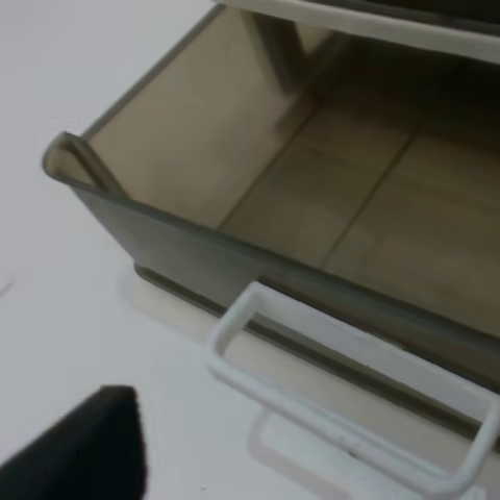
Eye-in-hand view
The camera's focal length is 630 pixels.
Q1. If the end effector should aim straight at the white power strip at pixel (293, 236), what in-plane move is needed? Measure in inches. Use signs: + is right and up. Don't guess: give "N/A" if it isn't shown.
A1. N/A

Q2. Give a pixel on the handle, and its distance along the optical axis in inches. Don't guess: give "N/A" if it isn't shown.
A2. (327, 423), 8.4 inches

